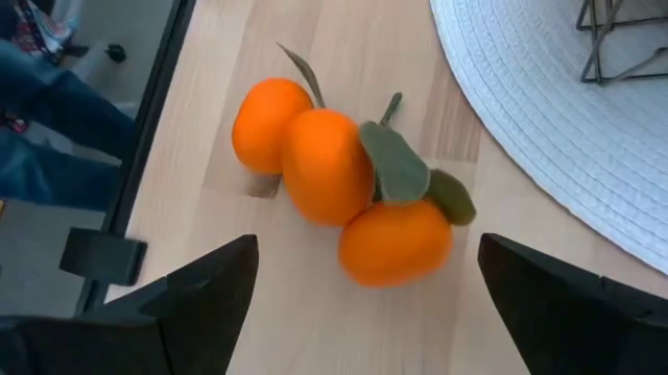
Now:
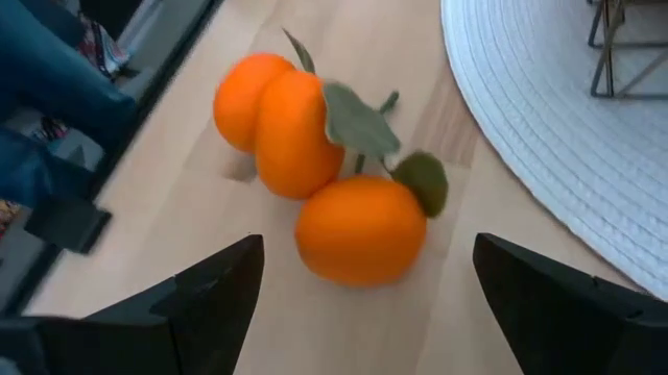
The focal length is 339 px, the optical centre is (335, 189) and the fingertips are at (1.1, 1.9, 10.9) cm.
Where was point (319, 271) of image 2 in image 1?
[367, 287]
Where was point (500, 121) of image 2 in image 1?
[500, 113]
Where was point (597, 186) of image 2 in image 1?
[591, 169]
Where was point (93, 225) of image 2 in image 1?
[132, 256]
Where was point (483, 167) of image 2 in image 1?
[488, 158]
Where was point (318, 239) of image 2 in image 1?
[366, 265]
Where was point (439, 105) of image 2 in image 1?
[441, 101]
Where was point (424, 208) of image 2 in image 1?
[448, 218]
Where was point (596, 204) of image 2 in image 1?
[590, 186]
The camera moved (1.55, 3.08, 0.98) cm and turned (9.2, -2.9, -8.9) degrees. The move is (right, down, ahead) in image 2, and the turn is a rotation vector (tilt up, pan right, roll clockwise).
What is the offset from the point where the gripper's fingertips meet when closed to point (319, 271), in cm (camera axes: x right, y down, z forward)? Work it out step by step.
Same point in image 1: (367, 287)
Lens distortion: small
With the camera's turn undone = (367, 287) rotated by (-9.2, 2.9, 8.9) degrees = (366, 355)
Parallax in y = 355 - 271 = 84 px
Pixels from centre = 355 - 189 = 166 px
Depth = (focal length × move down - pixels from centre × move ahead) / parallax = (339 × 3.08 - 166 × 0.98) / 84 = (1044.12 - 162.68) / 84 = 881.44 / 84 = 10.5 cm
Right of the camera = (x - centre x) × depth / focal length = (319 - 335) × 10.5 / 339 = -0.5 cm
Down from the camera = (y - centre y) × depth / focal length = (271 - 189) × 10.5 / 339 = 2.5 cm
From the fingertips = (right, down, depth) - fingertips = (-0.5, 2.5, 10.5) - (1.1, 1.9, 10.9) = (-1.6, 0.6, -0.4) cm
If I closed now, would that point be between the fingertips? yes
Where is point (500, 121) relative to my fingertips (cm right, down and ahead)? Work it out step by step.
Same point in image 1: (500, 113)
Lens distortion: small
With the camera's turn undone = (500, 113) rotated by (-9.2, 2.9, 8.9) degrees = (524, 195)
Parallax in y = 195 - 121 = 74 px
Pixels from centre = 195 - 189 = 6 px
Depth = (focal length × move down - pixels from centre × move ahead) / parallax = (339 × 3.08 - 6 × 0.98) / 74 = (1044.12 - 5.88) / 74 = 1038.24 / 74 = 14.0 cm
Right of the camera = (x - centre x) × depth / focal length = (500 - 335) × 14.0 / 339 = 6.8 cm
Down from the camera = (y - centre y) × depth / focal length = (121 - 189) × 14.0 / 339 = -2.8 cm
From the fingertips = (right, down, depth) - fingertips = (6.8, -2.8, 14.0) - (1.1, 1.9, 10.9) = (5.7, -4.7, 3.1) cm
If I closed now, would that point be between the fingertips? no
